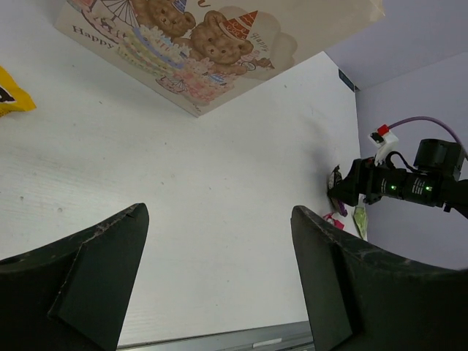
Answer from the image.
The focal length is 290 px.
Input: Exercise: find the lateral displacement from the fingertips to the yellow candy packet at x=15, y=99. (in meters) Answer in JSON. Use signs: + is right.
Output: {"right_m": -0.188}
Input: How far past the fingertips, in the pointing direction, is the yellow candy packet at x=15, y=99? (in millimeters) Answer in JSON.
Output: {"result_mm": 135}
